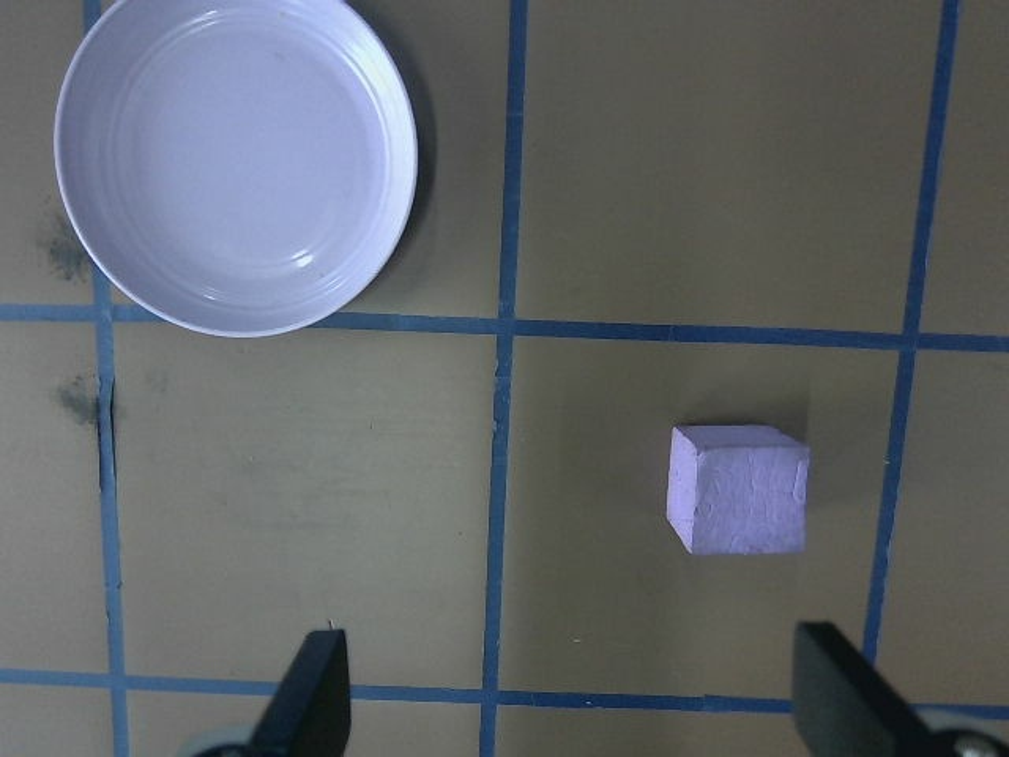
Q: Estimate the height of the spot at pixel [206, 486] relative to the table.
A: 0.0 cm.
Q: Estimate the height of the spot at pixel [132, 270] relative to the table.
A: 1.9 cm.
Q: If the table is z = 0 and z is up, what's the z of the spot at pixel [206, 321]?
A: 2.3 cm.
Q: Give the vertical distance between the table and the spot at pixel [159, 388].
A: 0.0 cm.
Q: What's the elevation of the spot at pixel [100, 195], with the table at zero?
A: 1.6 cm.
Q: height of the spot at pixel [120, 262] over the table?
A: 2.1 cm.
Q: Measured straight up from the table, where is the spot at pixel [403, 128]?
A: 1.8 cm.
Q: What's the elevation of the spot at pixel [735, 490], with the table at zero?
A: 5.8 cm.
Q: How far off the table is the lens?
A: 43.3 cm.
